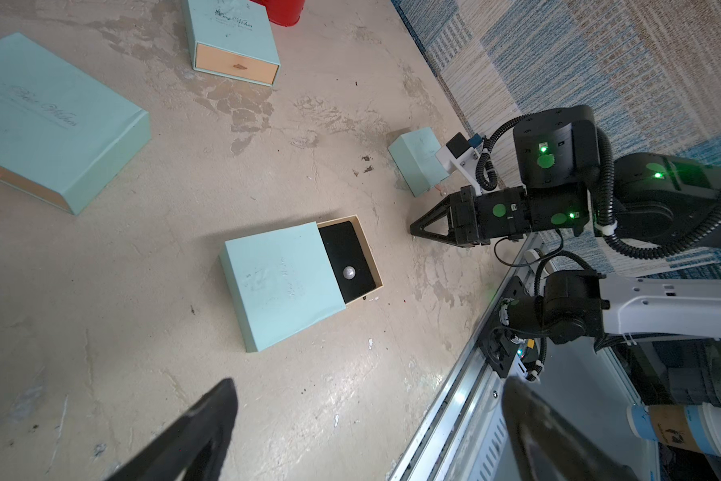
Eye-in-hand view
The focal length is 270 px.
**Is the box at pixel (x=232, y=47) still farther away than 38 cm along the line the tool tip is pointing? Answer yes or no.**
No.

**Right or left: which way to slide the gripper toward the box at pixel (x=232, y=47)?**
To reach the box at pixel (x=232, y=47), the hand has to go left.

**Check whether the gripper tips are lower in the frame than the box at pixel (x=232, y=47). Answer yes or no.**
Yes.

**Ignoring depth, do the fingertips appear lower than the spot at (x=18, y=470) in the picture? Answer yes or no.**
No.

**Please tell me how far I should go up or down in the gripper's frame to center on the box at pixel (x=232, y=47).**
Seen from the wrist camera, the box at pixel (x=232, y=47) sits off the gripper axis vertically, at 12.6 cm up.

